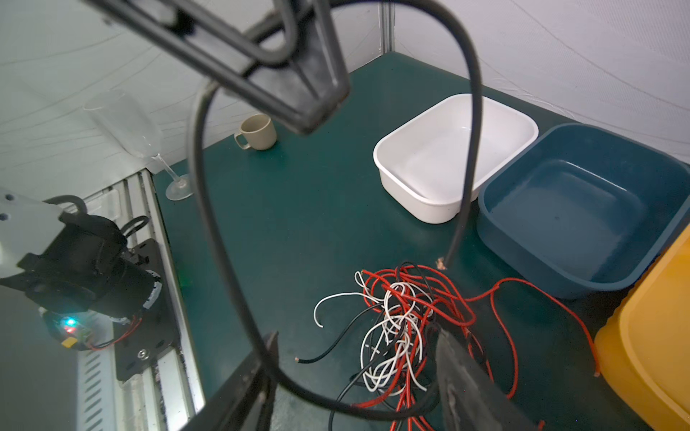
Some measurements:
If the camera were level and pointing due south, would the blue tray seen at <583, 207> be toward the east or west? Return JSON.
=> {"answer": "west"}
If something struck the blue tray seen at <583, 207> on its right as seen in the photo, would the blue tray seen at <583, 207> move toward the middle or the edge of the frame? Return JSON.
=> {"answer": "the middle"}
